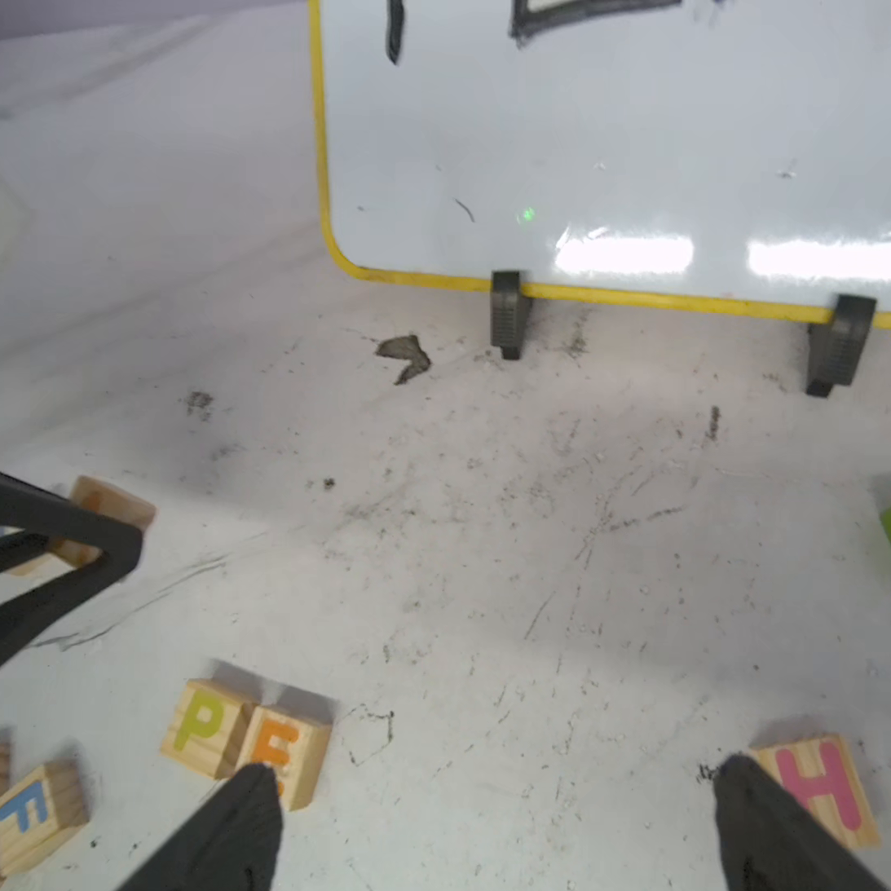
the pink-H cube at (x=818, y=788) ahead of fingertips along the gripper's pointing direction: 5.8 cm
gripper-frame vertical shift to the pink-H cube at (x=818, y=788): 7.8 cm down
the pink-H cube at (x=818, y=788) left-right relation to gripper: Right
